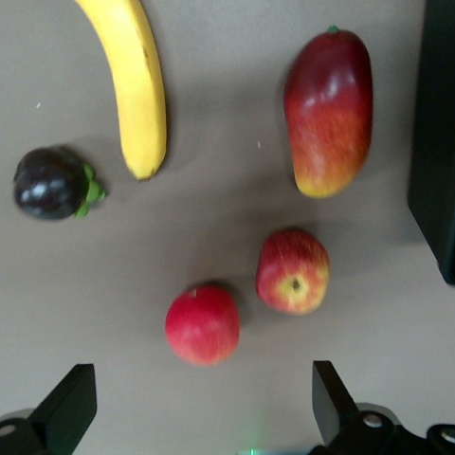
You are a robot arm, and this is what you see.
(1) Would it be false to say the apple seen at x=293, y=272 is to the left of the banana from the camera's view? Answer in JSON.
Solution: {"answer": "yes"}
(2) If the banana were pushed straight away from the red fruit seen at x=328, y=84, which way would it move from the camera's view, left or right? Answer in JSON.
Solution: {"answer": "left"}
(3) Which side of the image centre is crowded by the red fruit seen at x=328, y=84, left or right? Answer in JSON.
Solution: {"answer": "right"}
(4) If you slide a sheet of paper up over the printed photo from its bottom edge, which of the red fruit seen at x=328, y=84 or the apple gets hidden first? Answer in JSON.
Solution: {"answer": "the apple"}
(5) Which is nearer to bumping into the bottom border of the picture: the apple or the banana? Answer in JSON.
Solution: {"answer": "the apple"}
